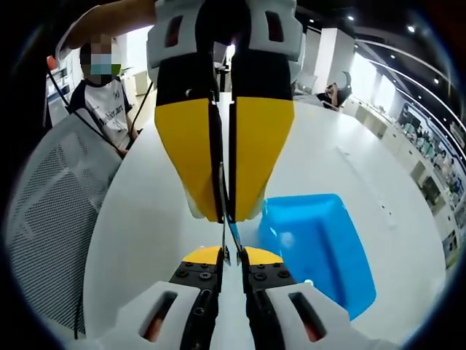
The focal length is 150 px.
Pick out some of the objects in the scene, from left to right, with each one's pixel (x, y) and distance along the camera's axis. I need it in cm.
1. white cabinet: [127, 80], 204.3 cm
2. blue plastic tray: [316, 237], 19.0 cm
3. white cabinet: [351, 106], 208.1 cm

